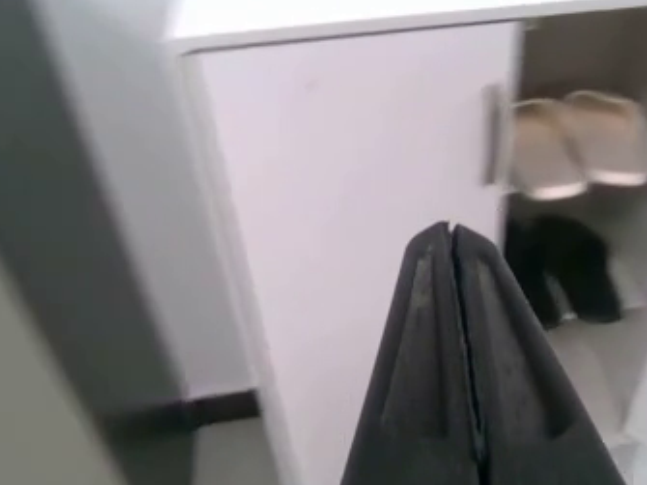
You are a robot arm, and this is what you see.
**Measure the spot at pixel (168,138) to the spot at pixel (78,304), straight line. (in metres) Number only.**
0.231

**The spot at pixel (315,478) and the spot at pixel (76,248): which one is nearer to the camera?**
spot at pixel (76,248)

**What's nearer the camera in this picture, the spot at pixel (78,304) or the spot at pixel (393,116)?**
spot at pixel (393,116)

